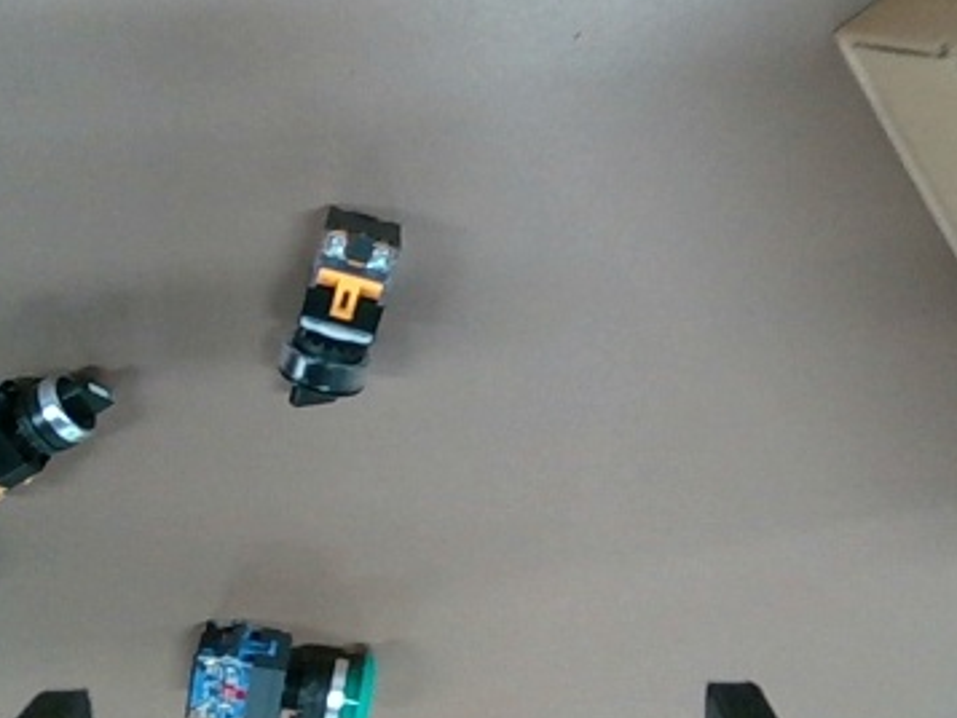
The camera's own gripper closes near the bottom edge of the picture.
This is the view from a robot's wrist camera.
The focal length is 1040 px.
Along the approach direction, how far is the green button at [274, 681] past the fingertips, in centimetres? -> Approx. 26.7 cm
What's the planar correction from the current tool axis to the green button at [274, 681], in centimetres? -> 7.0 cm to the left, 12.4 cm down
